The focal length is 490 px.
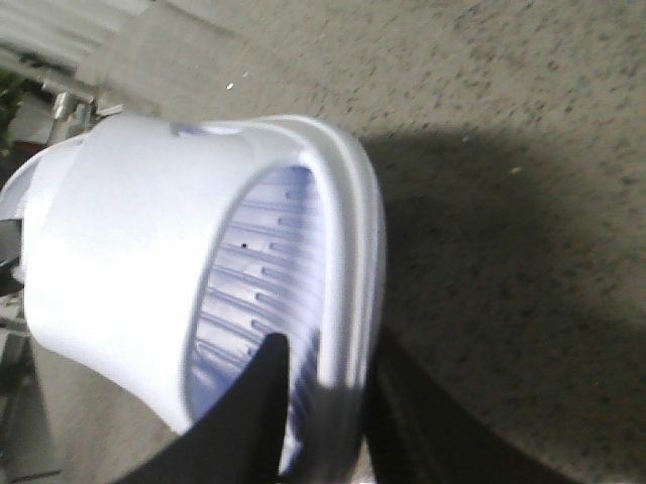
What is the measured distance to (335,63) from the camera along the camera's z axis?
298mm

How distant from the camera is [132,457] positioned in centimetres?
38.2

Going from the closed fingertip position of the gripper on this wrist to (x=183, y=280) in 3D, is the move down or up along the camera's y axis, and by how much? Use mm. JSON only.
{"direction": "up", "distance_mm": 19}

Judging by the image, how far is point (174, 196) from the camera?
0.464 ft

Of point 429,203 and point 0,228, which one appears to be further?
point 0,228

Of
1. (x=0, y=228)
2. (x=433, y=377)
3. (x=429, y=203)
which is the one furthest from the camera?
(x=0, y=228)

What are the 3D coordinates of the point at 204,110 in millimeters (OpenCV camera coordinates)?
(-116, -115, 468)

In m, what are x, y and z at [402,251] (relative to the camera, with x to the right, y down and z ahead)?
(0.032, 0.009, 0.211)

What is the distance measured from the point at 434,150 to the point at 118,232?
13.1 centimetres

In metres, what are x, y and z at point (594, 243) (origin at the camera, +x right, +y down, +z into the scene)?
(0.080, 0.004, 0.149)

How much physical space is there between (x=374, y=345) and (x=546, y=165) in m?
0.10

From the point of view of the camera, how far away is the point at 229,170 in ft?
0.45

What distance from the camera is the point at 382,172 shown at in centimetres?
23.7

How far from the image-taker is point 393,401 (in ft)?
0.29

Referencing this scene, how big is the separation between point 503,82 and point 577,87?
32 millimetres

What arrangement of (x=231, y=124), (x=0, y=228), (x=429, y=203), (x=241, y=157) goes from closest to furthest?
(x=241, y=157), (x=231, y=124), (x=429, y=203), (x=0, y=228)

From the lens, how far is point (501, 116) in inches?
7.48

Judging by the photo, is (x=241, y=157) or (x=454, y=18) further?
(x=454, y=18)

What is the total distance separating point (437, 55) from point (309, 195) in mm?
114

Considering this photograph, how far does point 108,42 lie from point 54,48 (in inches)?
14.18

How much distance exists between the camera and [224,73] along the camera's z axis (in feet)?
1.48

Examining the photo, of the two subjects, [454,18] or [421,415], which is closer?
[421,415]

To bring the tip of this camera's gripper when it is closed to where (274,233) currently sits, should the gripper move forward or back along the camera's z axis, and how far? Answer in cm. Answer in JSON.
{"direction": "forward", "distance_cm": 4.6}

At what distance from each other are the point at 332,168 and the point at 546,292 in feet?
0.28

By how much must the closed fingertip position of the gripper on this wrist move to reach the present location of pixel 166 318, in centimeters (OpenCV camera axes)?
(-4.4, -0.8, 1.7)

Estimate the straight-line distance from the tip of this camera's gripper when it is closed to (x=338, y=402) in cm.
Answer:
2.1

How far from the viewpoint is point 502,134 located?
187mm
